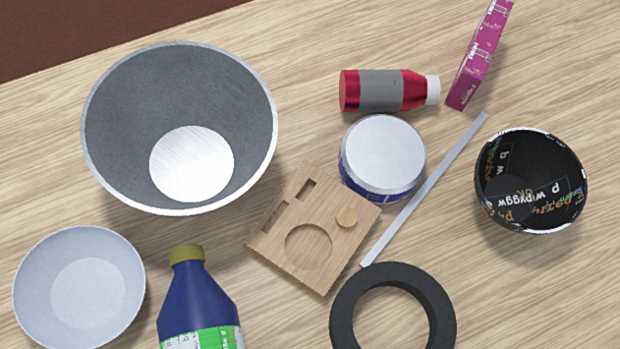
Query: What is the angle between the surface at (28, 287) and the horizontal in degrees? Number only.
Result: 49
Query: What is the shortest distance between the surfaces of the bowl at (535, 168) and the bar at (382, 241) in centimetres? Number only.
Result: 3
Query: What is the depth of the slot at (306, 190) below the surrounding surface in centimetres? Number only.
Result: 1
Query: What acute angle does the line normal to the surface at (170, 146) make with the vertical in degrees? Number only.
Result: 0
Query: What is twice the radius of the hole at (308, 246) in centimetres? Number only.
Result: 5
